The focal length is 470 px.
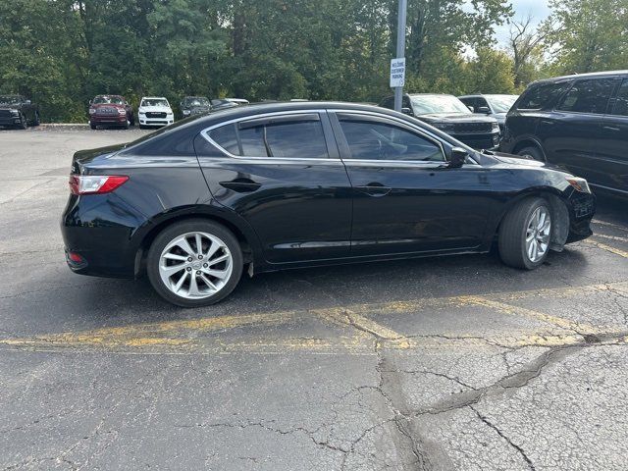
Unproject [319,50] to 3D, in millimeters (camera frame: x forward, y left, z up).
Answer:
(29703, -339, 11618)

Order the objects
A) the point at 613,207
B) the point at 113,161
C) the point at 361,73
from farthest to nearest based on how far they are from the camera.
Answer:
the point at 361,73 > the point at 613,207 > the point at 113,161

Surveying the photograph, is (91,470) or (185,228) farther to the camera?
(185,228)

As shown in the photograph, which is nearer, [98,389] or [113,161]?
[98,389]

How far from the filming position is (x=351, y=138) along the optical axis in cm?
406

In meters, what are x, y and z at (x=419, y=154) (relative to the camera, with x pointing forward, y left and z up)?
(4.23, -0.94, 0.72)

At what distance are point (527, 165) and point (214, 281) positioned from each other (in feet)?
10.4

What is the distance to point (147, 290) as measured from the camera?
13.8ft

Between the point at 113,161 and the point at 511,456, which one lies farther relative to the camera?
the point at 113,161

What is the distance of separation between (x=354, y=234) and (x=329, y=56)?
28.3 metres

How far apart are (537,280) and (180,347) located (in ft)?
10.6

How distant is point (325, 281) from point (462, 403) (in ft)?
6.40

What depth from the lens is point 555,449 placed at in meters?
2.29

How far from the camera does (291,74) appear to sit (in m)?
28.9

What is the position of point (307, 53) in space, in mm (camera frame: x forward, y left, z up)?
(29031, 392, 11175)

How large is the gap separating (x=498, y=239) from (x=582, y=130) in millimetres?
3034

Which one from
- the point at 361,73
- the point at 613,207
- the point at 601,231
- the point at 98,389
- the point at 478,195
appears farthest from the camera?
the point at 361,73

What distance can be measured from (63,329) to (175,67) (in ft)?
94.8

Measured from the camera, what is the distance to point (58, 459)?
2242 millimetres

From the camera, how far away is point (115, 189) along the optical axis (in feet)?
11.7

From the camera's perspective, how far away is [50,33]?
28.8 m

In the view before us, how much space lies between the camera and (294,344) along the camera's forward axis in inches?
129

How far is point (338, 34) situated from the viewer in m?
30.4
